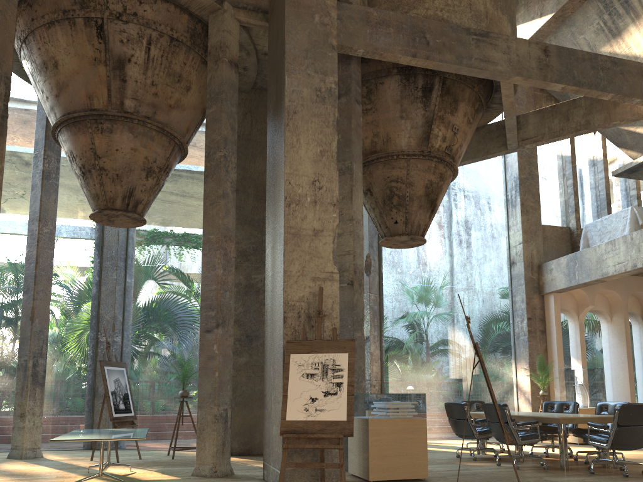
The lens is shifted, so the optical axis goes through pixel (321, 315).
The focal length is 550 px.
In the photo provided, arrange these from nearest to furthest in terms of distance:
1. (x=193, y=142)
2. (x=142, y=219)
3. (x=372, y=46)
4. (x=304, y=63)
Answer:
1. (x=304, y=63)
2. (x=372, y=46)
3. (x=142, y=219)
4. (x=193, y=142)

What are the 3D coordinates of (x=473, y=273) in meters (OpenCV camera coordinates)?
(15.46, -4.31, 56.26)

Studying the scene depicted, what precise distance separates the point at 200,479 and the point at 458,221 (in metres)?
52.4

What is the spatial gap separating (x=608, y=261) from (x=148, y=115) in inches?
352

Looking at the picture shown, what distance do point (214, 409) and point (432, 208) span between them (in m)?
5.14

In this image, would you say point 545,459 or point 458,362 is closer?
point 545,459

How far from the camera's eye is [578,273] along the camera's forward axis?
38.6 feet

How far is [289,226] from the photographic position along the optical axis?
5982 millimetres

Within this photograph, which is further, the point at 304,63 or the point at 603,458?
the point at 603,458

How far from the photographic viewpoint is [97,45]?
7.42m

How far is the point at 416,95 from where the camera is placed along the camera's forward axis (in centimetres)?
871

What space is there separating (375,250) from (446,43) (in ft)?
16.7

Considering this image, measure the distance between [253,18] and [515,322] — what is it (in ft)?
29.2

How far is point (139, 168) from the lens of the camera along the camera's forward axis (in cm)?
807

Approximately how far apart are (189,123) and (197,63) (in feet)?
2.87

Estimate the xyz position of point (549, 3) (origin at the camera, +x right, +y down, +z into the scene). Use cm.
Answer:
(512, -703, 1241)

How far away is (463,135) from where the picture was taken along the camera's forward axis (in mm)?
9355

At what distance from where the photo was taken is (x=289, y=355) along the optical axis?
547 centimetres

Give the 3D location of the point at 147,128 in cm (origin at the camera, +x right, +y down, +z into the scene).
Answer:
(-250, -269, 795)

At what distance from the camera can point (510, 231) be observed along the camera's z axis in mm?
13506

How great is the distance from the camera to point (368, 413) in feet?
170

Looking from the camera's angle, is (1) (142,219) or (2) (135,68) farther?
(1) (142,219)

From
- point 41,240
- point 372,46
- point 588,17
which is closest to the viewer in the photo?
point 372,46
